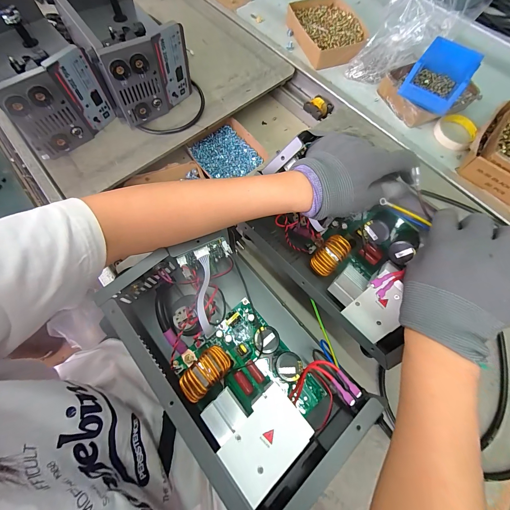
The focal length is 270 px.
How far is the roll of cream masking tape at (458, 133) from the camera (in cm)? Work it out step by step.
Edge pixels: (433, 132), (477, 132)
Actual size ≈ 9.8 cm
Size in pixels = 477 − 433 = 44 px
Distance from the camera = focal length × actual size / size in pixels = 270 × 9.8 / 44 = 60.1 cm
